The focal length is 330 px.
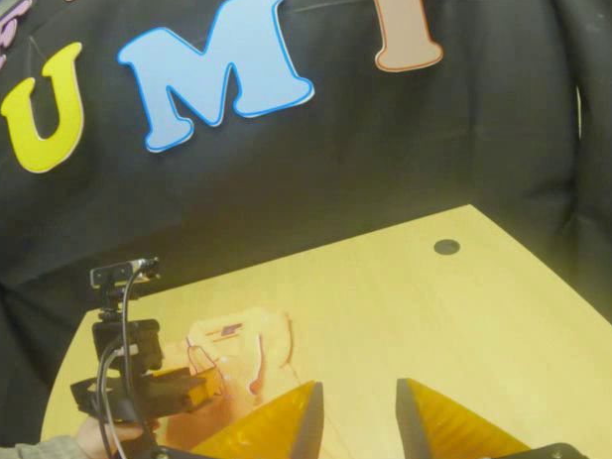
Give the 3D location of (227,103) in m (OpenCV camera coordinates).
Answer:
(-0.191, -0.331, 0.674)

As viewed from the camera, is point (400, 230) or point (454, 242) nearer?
point (454, 242)

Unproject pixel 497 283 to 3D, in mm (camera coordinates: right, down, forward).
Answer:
(326, 102, 466)

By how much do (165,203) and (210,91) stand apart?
12.82 inches

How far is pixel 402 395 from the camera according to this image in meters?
0.125

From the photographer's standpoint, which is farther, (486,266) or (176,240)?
(176,240)

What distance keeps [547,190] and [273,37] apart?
0.780 metres

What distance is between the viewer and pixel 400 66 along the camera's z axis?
2.063 feet

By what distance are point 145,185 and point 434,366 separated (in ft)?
2.507

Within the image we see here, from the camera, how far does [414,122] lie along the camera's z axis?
26.83 inches

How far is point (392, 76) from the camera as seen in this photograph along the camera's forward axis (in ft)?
2.107

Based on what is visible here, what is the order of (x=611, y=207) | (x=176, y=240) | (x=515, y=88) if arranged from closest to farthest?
(x=611, y=207) → (x=515, y=88) → (x=176, y=240)

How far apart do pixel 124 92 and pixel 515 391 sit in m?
1.022

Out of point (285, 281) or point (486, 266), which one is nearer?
point (486, 266)

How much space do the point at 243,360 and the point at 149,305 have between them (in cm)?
45.4

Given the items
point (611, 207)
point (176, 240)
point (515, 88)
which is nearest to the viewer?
point (611, 207)

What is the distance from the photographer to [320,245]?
2.632 feet

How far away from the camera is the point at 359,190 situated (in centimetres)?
74.9

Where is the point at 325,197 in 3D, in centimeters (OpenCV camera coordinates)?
(4.6, -8.6, 75.6)

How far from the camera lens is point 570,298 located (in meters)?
0.362

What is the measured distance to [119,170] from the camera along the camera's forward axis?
2.329ft

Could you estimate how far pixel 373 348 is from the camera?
17.00 inches

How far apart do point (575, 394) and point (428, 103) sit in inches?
28.26
